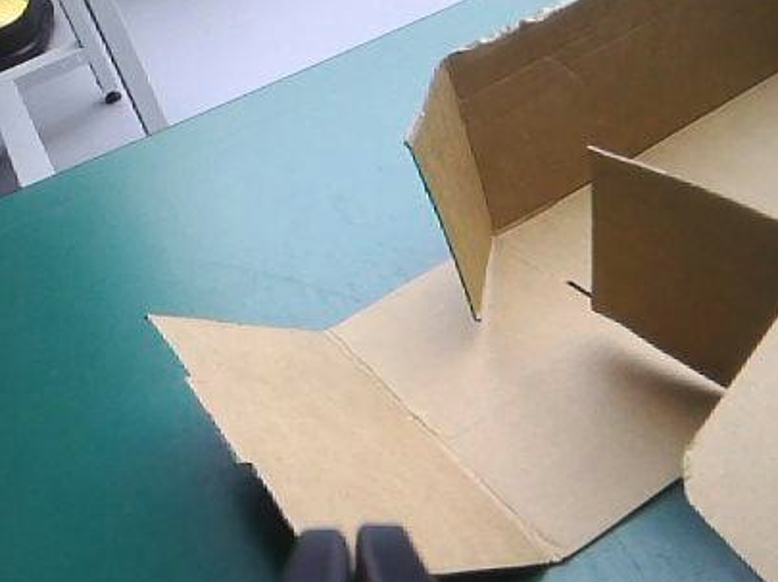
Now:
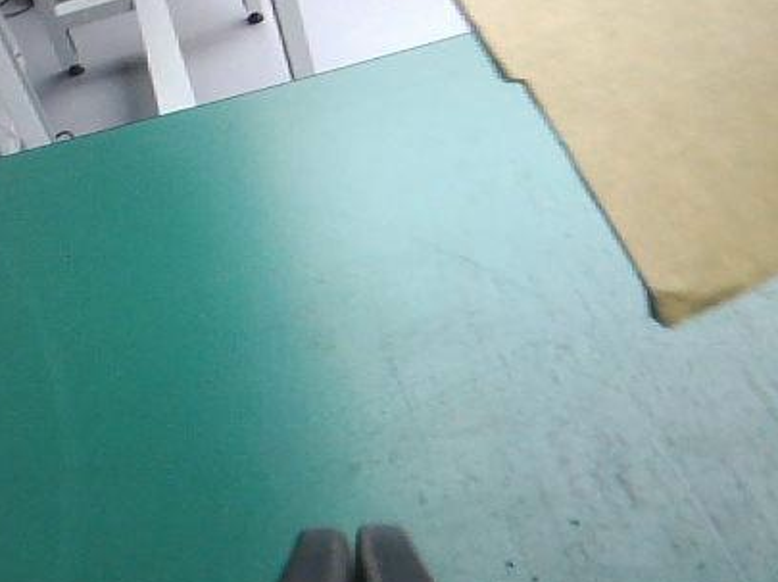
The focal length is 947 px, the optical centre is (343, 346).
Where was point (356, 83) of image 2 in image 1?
[180, 139]
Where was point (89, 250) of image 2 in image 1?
out of view
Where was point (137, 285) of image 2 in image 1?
out of view
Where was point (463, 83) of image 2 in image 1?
[278, 124]
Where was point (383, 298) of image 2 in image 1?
[220, 326]
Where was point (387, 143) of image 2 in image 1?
[213, 188]
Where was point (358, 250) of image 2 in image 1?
[194, 288]
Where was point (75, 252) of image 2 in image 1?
out of view
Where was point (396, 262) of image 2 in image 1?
[230, 292]
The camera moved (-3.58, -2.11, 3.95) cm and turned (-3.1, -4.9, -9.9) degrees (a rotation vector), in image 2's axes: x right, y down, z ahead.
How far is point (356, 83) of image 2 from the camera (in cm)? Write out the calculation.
Match in image 1: (180, 139)
Lens distortion: small
Corrected for the turn = (180, 139) rotated by (3.1, 4.9, 9.9) degrees = (303, 69)
Disparity in x = 303 - 356 = -53 px
Pixels from centre = 303 - 343 = -40 px
Depth = (focal length * move right - pixels from centre * move ahead) / disparity = (947 * (-3.58) - (-40) * 3.95) / (-53) = (-3390.26 - (-158)) / (-53) = -3232.26 / (-53) = 61.0 cm
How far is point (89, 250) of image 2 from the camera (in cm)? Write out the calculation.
Match in image 1: out of view, so can't triangulate
Depth by eye: about 51.6 cm
